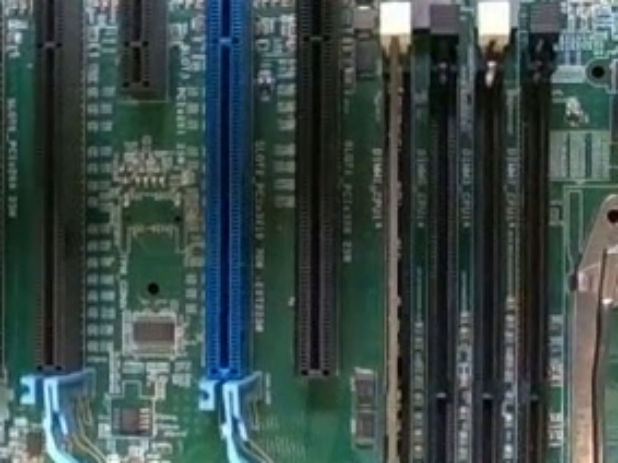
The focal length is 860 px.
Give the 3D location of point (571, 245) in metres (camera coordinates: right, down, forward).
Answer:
(0.060, 0.003, 0.194)

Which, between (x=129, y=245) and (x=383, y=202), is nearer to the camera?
(x=383, y=202)

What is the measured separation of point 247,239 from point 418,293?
0.041 m

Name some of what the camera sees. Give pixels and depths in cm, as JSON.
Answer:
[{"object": "motherboard", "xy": [184, 215], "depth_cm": 20.6}]

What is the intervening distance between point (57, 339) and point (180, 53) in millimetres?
73

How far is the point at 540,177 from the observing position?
0.192 m

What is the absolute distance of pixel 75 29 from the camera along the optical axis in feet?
0.678

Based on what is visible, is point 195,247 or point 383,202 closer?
point 383,202

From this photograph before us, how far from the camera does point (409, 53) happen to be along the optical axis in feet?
0.623

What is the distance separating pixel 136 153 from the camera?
20.8 centimetres

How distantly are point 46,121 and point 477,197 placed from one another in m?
0.101

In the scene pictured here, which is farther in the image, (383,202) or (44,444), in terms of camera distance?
(44,444)

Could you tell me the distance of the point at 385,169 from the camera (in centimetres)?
19.2

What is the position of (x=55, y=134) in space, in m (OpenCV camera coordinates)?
(-0.059, -0.022, 0.204)

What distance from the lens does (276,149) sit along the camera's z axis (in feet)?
0.667

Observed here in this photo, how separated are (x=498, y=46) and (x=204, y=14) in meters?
0.070

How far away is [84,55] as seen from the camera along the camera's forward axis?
0.211m

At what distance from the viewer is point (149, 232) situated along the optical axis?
0.207 metres
